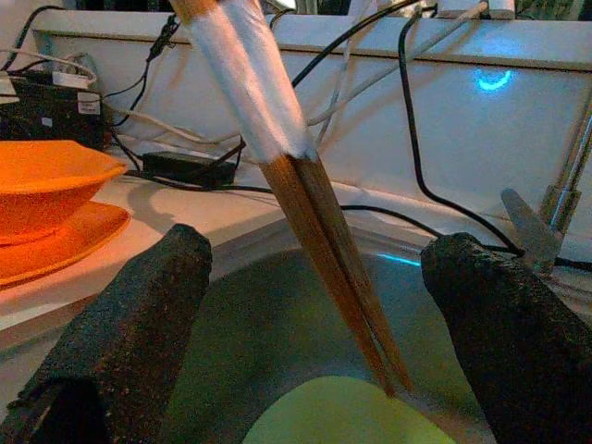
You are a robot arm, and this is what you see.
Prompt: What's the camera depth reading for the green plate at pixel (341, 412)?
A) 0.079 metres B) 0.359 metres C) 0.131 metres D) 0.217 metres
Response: B

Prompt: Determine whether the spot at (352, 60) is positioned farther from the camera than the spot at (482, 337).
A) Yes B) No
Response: A

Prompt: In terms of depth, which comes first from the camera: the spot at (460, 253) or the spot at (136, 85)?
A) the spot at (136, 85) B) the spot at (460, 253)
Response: B

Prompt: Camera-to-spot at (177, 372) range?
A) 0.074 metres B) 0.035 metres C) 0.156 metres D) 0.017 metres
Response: A

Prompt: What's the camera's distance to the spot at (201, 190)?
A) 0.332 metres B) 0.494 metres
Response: B

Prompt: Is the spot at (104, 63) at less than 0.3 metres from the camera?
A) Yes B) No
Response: B

